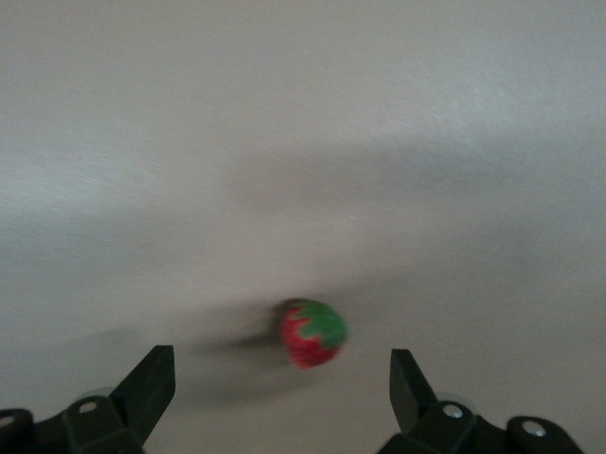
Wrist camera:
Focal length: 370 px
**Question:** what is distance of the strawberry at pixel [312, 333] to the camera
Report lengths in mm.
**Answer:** Roughly 172 mm.

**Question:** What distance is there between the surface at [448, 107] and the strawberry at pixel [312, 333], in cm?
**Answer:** Somewhere around 13 cm.

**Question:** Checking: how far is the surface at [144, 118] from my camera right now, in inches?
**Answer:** Around 7 in.

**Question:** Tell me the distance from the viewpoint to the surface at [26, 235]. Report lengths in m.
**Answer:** I'd say 0.17 m.

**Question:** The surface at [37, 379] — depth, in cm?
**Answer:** Maybe 18 cm.

